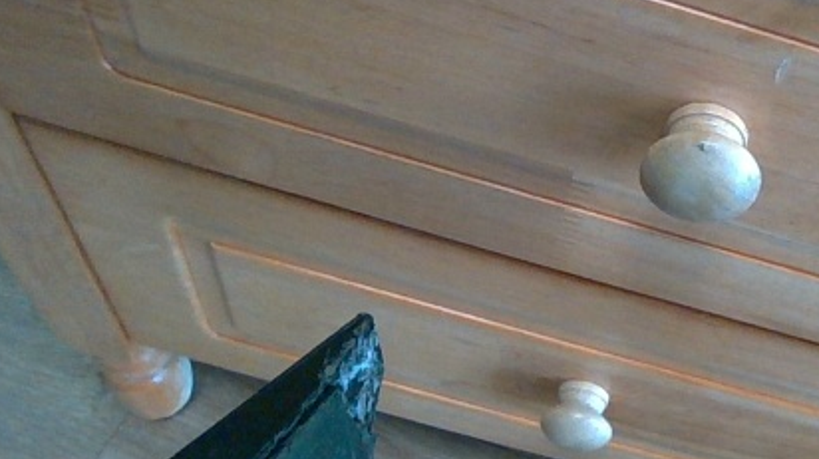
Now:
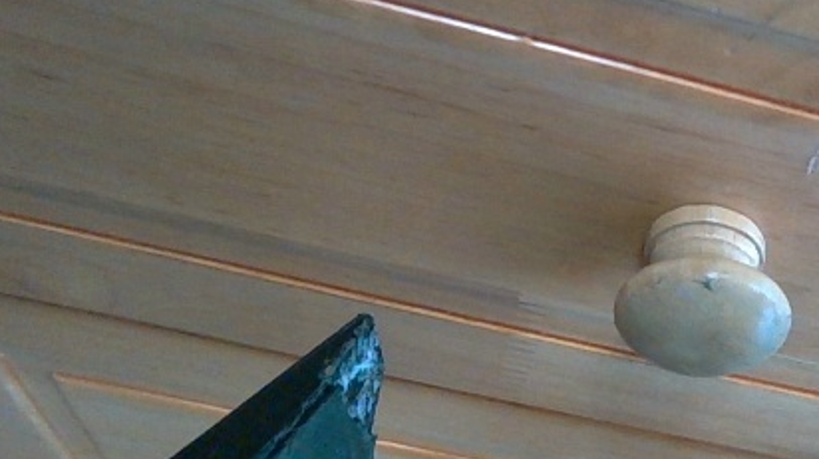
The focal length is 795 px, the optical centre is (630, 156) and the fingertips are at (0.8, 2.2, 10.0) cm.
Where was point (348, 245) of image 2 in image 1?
[453, 130]
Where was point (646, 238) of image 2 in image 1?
[664, 126]
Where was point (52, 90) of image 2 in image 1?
[267, 6]
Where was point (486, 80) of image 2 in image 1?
[560, 6]
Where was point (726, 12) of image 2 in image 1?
out of view
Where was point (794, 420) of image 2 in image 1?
[776, 292]
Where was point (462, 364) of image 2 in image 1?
[524, 235]
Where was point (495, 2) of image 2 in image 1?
out of view
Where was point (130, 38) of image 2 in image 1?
out of view
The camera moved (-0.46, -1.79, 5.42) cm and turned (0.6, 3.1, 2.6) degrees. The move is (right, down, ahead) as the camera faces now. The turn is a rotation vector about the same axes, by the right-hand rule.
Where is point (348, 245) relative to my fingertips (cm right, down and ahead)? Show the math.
Same point in image 1: (453, 130)
Lens distortion: small
With the camera's turn undone = (453, 130) rotated by (-0.6, -3.1, -2.6) degrees = (406, 147)
Disparity in y = 147 - 245 = -98 px
Pixels from centre = 147 - 156 = -9 px
Depth = (focal length * move down - pixels from centre * move ahead) / disparity = (795 * (-1.79) - (-9) * 5.42) / (-98) = (-1423.05 - (-48.78)) / (-98) = -1374.27 / (-98) = 14.0 cm
Right of the camera = (x - centre x) * depth / focal length = (348 - 630) * 14.0 / 795 = -5.0 cm
Down from the camera = (y - centre y) * depth / focal length = (245 - 156) * 14.0 / 795 = 1.6 cm
From the fingertips = (right, down, depth) - fingertips = (-5.0, 1.6, 14.0) - (0.8, 2.2, 10.0) = (-5.8, -0.6, 4.0) cm
Would closing now pinch that exact spot? no
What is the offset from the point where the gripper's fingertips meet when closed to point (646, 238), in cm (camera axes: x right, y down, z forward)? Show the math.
Same point in image 1: (664, 126)
Lens distortion: small
With the camera's turn undone = (664, 126) rotated by (-0.6, -3.1, -2.6) degrees = (620, 134)
Disparity in y = 134 - 238 = -104 px
Pixels from centre = 134 - 156 = -22 px
Depth = (focal length * move down - pixels from centre * move ahead) / disparity = (795 * (-1.79) - (-22) * 5.42) / (-104) = (-1423.05 - (-119.24)) / (-104) = -1303.81 / (-104) = 12.5 cm
Right of the camera = (x - centre x) * depth / focal length = (646 - 630) * 12.5 / 795 = 0.3 cm
Down from the camera = (y - centre y) * depth / focal length = (238 - 156) * 12.5 / 795 = 1.3 cm
From the fingertips = (right, down, depth) - fingertips = (0.3, 1.3, 12.5) - (0.8, 2.2, 10.0) = (-0.5, -0.9, 2.5) cm
Would closing now pinch that exact spot? no
